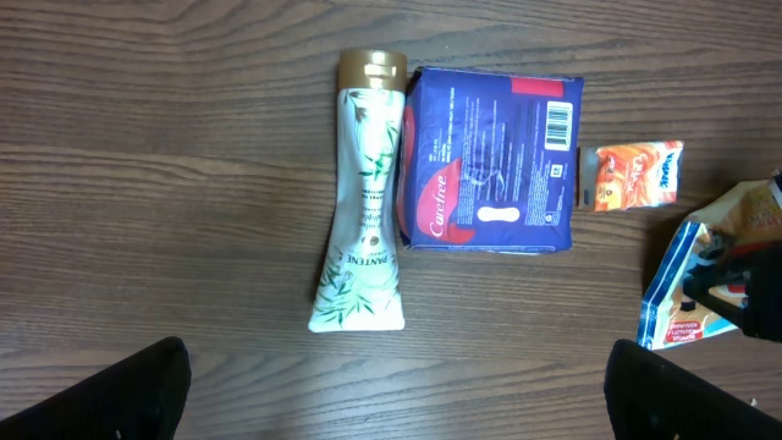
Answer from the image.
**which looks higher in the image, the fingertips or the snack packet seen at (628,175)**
the snack packet seen at (628,175)

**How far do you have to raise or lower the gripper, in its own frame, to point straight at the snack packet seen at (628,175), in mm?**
down 31 mm

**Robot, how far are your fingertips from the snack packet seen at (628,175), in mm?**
290 mm

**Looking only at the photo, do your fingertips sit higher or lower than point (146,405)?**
higher

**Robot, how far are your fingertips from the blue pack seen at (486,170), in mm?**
197 mm

